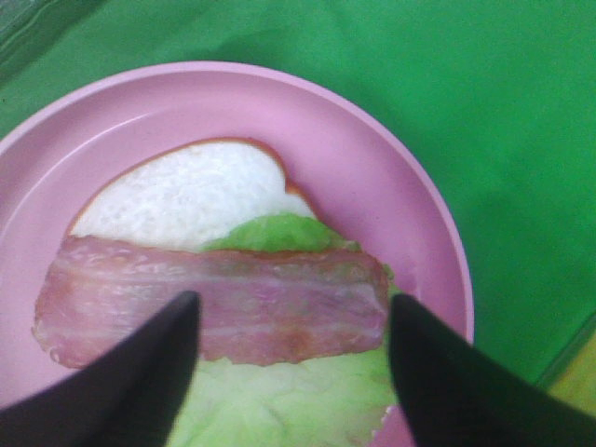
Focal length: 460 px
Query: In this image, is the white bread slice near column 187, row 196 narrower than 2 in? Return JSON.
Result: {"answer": true}
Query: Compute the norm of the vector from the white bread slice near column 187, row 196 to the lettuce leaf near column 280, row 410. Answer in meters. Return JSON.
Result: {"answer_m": 0.092}
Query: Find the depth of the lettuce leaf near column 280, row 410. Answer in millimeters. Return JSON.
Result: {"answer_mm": 185}
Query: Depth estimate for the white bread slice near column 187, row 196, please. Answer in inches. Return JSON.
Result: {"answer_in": 7.0}
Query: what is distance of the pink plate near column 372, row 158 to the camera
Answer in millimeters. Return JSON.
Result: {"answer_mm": 190}
